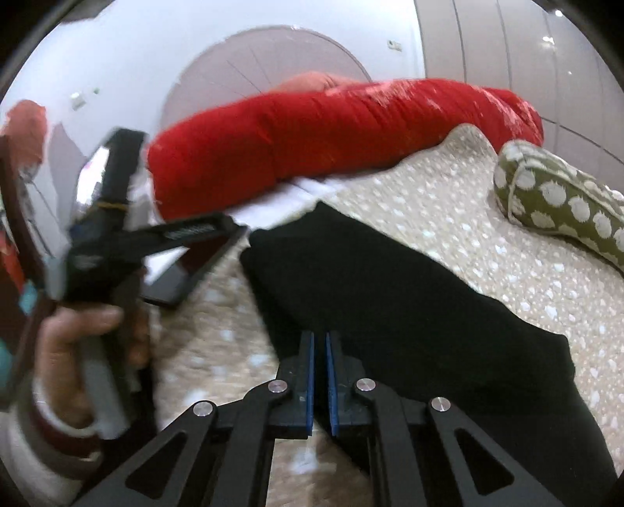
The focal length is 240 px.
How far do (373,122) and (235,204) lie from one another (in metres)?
0.284

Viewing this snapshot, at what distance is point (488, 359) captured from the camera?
0.358 ft

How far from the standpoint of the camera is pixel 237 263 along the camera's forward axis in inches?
10.01

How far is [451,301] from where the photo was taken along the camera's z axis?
14.5 cm

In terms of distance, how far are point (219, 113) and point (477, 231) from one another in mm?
412

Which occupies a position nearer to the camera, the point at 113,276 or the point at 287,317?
the point at 113,276

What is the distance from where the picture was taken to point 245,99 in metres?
0.310

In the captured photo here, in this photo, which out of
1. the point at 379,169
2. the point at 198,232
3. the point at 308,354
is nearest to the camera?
the point at 308,354

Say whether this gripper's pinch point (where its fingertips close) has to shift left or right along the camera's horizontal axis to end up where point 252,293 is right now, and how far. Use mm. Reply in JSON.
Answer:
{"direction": "left", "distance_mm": 57}

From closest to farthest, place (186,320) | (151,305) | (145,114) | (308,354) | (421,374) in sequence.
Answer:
(308,354) < (421,374) < (186,320) < (151,305) < (145,114)

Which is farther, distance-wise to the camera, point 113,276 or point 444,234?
point 444,234

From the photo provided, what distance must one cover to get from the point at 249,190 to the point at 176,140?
0.154 meters

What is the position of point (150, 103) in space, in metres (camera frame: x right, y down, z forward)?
(-0.806, -0.852, 0.743)

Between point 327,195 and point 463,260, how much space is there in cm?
21.2

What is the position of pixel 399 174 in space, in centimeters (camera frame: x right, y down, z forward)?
(15.2, -18.2, 38.1)

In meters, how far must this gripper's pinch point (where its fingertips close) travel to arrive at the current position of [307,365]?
0.039

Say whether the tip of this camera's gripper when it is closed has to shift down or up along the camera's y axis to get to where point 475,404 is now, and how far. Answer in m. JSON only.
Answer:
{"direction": "down", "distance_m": 0.035}

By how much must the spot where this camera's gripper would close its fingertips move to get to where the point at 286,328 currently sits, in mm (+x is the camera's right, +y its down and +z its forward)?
(-20, 0, 37)

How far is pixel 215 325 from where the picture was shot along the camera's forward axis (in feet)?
0.626

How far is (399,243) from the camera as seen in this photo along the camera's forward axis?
0.662 feet

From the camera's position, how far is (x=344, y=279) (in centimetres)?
17.9

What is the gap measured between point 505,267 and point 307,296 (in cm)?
21.0

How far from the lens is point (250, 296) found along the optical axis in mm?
215

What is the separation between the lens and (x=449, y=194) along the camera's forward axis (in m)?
0.335

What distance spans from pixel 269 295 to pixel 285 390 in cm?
12.5

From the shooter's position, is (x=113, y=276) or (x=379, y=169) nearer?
(x=113, y=276)

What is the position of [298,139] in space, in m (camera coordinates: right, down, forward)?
(-0.024, -0.219, 0.341)
